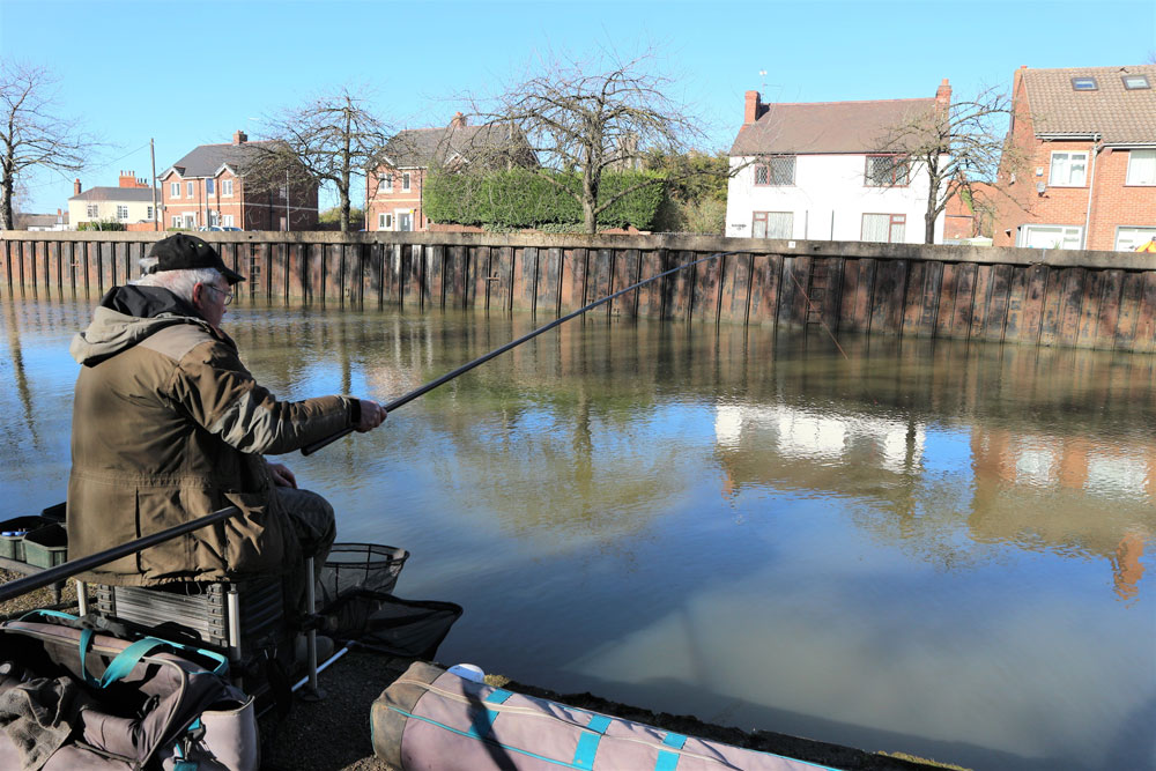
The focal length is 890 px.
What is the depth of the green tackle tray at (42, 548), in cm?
357.8
